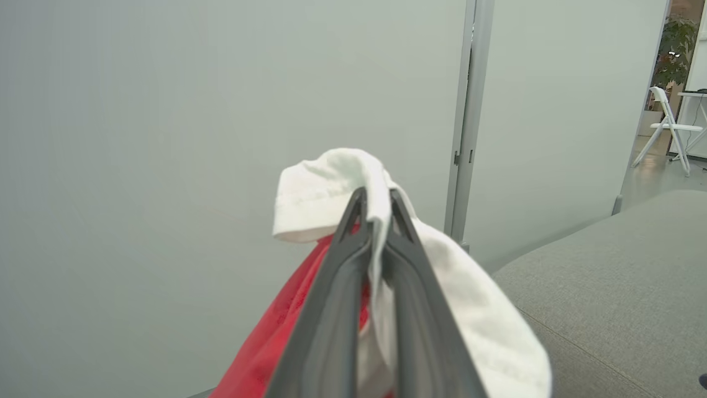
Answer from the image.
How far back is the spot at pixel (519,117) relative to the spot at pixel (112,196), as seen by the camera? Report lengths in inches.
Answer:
About 14.2 inches.
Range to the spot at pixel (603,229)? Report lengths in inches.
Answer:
Around 26.0 inches.
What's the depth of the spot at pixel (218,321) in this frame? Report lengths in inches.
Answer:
22.5 inches.
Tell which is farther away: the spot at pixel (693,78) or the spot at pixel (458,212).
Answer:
I'd go with the spot at pixel (693,78).
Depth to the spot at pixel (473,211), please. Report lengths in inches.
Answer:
32.4 inches.
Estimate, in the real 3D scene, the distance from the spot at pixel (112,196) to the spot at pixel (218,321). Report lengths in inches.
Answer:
11.2 inches
